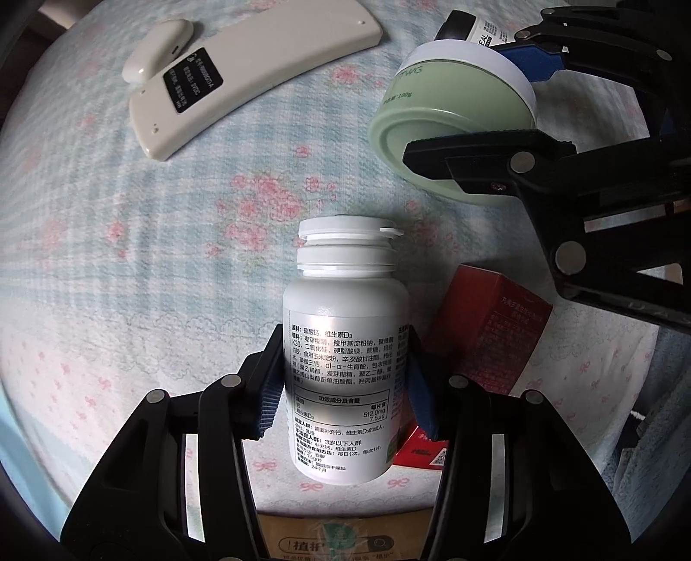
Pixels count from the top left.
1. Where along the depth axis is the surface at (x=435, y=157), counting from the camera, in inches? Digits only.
3.5
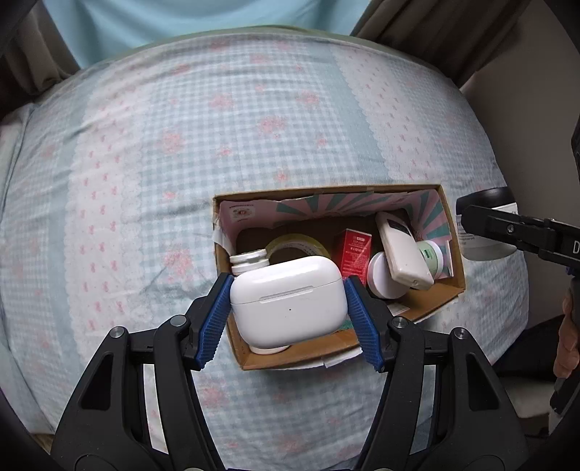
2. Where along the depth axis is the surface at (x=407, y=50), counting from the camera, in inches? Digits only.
22.1
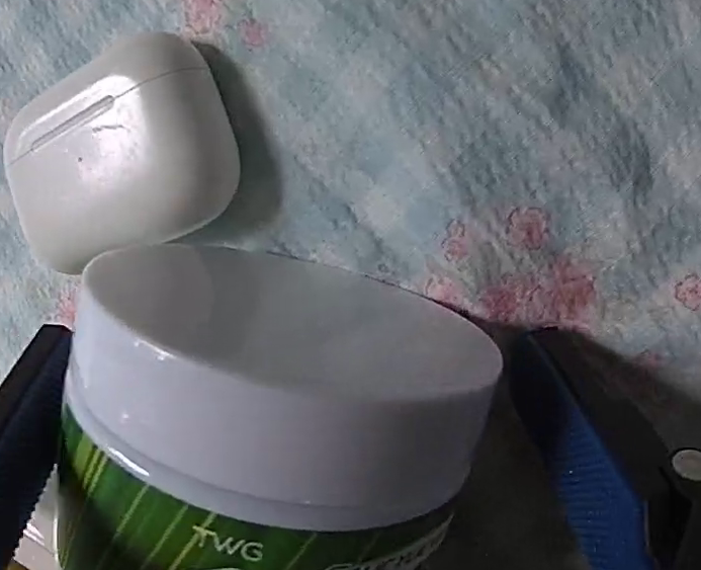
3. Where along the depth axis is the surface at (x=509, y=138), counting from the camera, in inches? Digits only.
4.2
